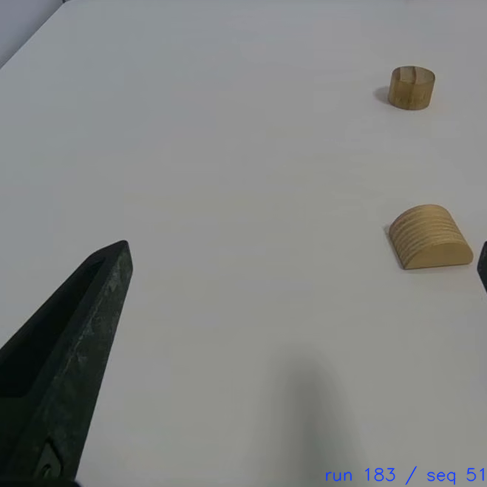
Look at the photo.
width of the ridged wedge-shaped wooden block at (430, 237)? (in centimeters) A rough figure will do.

Roughly 4 centimetres

